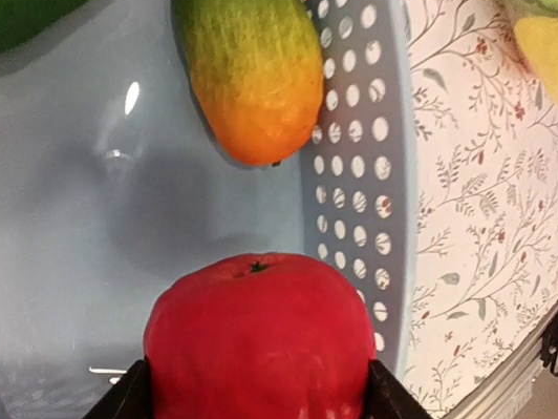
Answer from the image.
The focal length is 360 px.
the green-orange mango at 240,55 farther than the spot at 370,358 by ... 3.5 centimetres
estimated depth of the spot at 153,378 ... 8.2 centimetres
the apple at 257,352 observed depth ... 7.5 centimetres
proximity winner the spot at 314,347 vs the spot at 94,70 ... The spot at 314,347
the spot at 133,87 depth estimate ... 15.5 centimetres
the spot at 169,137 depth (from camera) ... 16.6 centimetres
